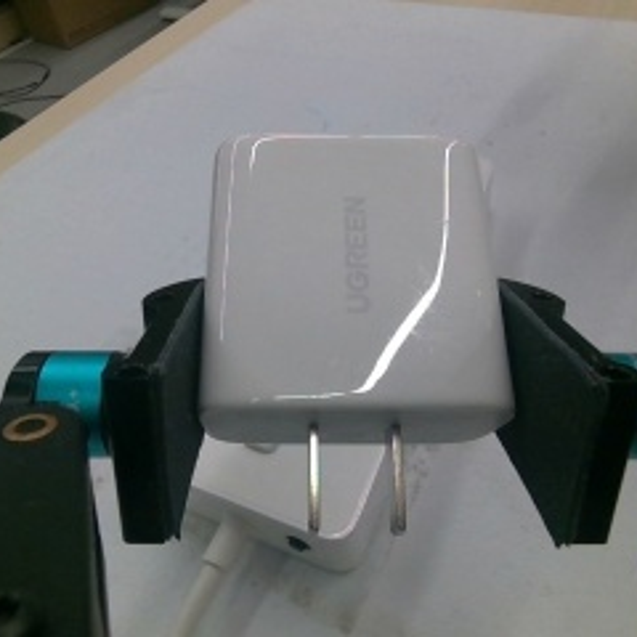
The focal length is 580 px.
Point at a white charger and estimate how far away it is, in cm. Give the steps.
Position in the image: (354, 346)
Edges: (205, 334), (502, 334)
Size in the image = 502 - 205 = 297 px
Physical size ≈ 4.2 cm
Depth = focal length · physical size / size in the image = 580 · 4.2 / 297 = 8.2 cm
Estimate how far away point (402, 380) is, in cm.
7.7
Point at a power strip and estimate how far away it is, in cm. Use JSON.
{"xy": [250, 479], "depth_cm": 20.0}
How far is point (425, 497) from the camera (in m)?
0.218
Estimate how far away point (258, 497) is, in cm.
19.5
